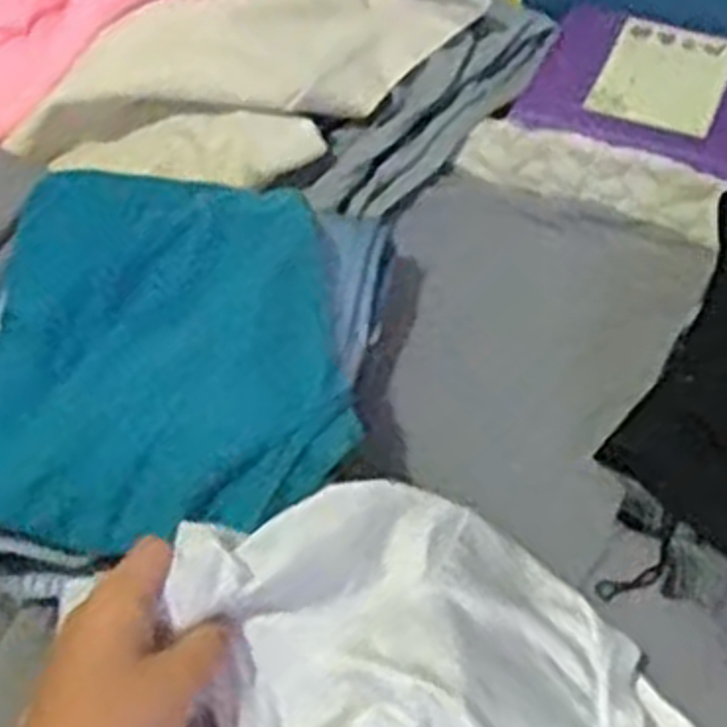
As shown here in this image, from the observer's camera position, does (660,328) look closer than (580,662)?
No

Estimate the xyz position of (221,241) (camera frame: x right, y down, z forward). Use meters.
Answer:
(-0.072, -0.062, 0.676)

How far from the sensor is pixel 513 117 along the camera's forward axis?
80.9 cm

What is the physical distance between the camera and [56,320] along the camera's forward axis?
0.66 metres

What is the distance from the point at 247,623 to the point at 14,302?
0.25 m

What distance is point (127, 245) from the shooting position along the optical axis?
673mm

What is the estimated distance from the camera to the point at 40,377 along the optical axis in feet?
2.10

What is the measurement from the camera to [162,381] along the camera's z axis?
635mm

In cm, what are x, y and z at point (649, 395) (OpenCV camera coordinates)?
(14.7, 1.6, 68.3)

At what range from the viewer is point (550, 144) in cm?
77.9

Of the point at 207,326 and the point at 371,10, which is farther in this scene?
the point at 371,10

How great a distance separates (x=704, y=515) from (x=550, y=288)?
0.18 metres

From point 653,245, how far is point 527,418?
0.15 m

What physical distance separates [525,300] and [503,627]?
24.6 centimetres

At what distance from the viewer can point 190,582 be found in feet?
1.65

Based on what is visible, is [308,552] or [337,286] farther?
[337,286]

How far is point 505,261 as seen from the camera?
76.9 cm

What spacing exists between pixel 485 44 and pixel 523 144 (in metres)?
0.10

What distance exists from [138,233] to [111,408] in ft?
0.33

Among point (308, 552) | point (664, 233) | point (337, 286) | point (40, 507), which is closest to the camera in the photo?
point (308, 552)

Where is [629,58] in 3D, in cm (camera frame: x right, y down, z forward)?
(16.9, -19.4, 82.6)

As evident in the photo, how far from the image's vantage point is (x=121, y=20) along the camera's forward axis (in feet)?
2.72

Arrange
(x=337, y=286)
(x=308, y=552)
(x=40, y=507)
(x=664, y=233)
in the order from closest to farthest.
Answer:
(x=308, y=552), (x=40, y=507), (x=337, y=286), (x=664, y=233)
